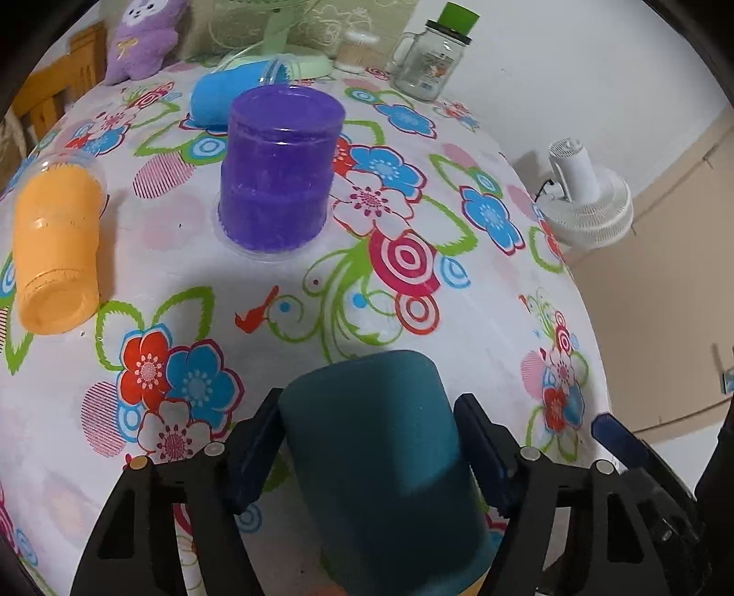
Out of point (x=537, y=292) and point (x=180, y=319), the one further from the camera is point (x=537, y=292).
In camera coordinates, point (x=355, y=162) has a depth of 21.1 centimeters.
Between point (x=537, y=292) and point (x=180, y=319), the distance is 27.3 centimeters.
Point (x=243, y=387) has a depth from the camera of 12.0 centimeters.
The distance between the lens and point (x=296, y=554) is 9.5 centimeters.
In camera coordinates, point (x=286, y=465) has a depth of 11.3 centimeters.
